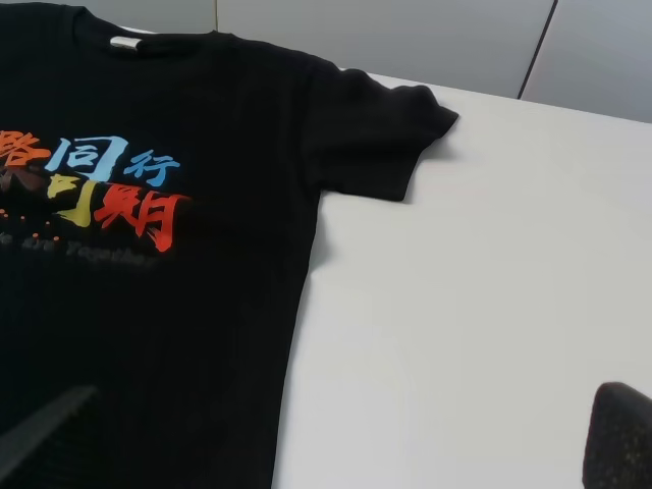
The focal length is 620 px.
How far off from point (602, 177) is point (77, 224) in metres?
0.451

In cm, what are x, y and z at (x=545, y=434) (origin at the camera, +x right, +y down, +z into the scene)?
(13.7, 11.9, 39.5)

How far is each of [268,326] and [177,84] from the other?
281 millimetres

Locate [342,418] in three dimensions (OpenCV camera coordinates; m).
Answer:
(0.009, 0.106, 0.384)

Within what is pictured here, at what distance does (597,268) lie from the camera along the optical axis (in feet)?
1.631

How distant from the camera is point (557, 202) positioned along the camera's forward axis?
0.542 meters

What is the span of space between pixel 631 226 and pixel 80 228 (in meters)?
0.445

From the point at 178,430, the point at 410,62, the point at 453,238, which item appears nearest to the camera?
the point at 178,430

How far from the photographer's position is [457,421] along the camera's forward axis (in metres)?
0.393

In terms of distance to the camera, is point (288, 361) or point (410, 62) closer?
point (288, 361)

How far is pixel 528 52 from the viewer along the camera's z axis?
72.3cm

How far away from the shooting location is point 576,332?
452 mm

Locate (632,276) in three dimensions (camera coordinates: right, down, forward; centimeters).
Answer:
(24.0, 2.4, 49.6)

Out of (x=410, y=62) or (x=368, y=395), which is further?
(x=410, y=62)

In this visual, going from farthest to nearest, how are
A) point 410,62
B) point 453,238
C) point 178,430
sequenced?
point 410,62
point 453,238
point 178,430

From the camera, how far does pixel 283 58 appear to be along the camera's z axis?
2.041 ft

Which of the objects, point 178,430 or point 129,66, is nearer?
point 178,430

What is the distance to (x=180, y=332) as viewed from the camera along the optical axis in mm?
406

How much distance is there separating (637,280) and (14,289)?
45.7 centimetres

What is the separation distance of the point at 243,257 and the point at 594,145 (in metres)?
0.365

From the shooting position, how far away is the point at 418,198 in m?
0.521

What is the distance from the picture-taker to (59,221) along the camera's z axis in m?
0.455

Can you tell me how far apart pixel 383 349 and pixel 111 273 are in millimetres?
194
